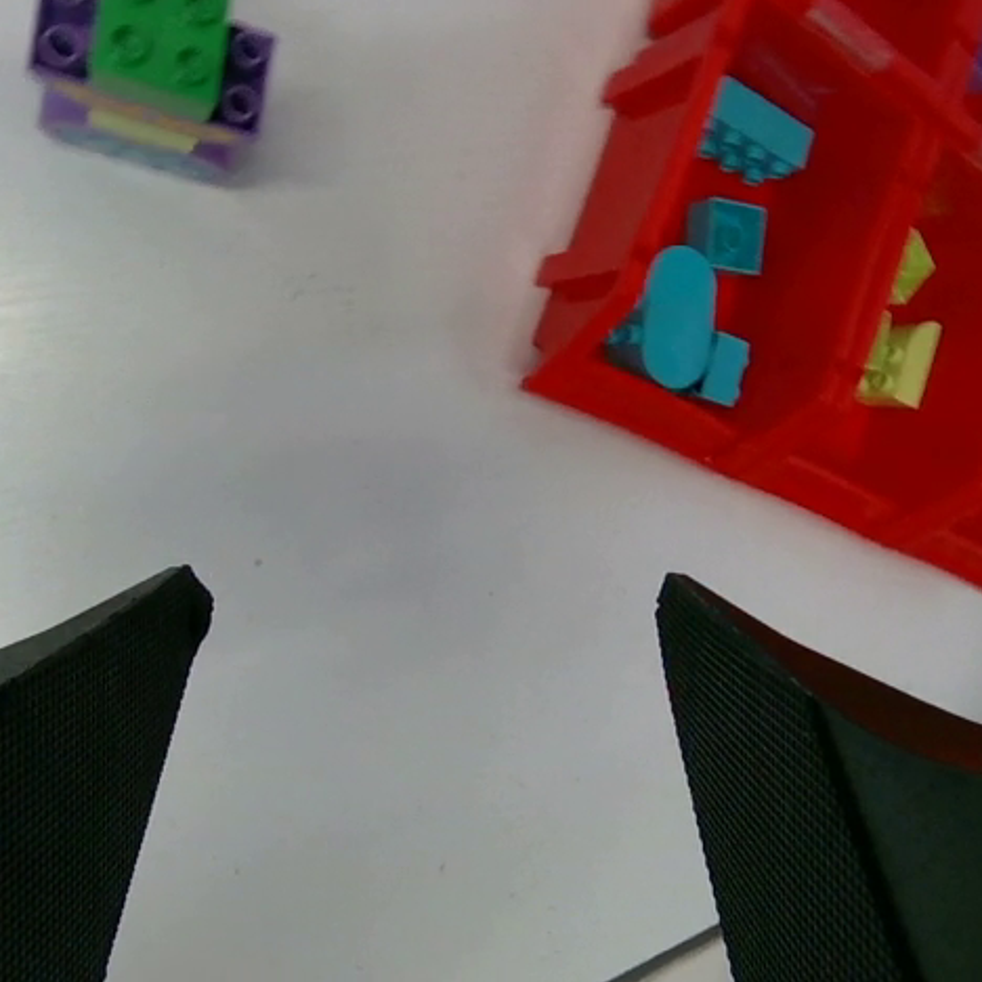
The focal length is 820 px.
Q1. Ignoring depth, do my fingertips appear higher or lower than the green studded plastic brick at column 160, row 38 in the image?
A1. Lower.

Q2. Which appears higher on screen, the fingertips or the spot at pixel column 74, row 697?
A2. The fingertips.

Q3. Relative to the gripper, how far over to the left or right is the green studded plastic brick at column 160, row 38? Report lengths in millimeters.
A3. Left 75 mm.

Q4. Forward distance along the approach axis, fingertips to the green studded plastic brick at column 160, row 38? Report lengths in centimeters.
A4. 14.5 cm.

